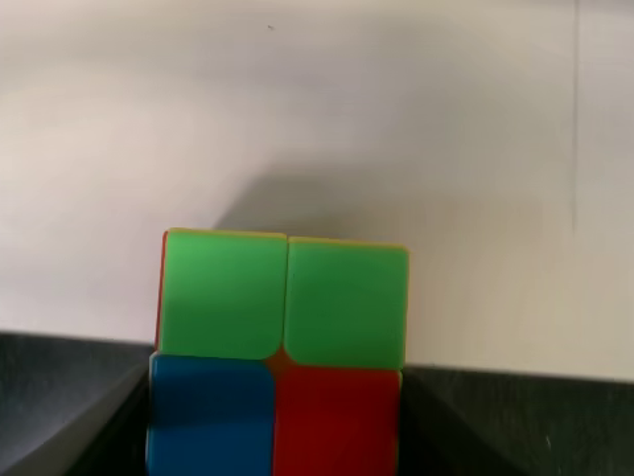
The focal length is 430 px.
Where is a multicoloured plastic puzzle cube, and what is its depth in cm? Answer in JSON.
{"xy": [280, 356], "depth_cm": 8.6}
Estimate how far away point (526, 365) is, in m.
0.150
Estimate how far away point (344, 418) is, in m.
0.084
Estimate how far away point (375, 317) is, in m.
0.088
